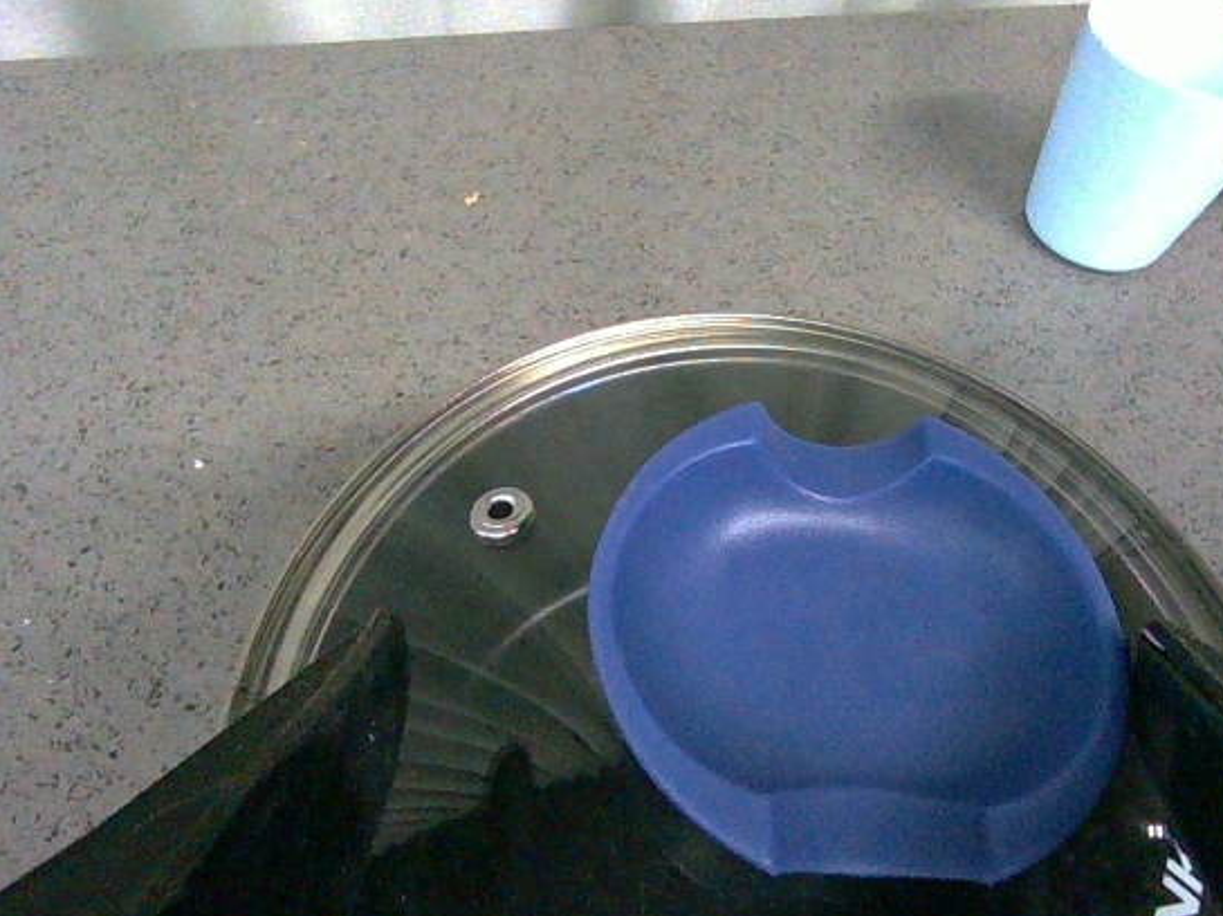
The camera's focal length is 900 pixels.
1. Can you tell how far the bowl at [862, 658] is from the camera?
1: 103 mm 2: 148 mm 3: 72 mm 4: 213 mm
1
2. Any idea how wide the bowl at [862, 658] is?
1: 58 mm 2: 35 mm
1
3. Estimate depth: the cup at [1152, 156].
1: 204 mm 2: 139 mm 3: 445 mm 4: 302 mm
4
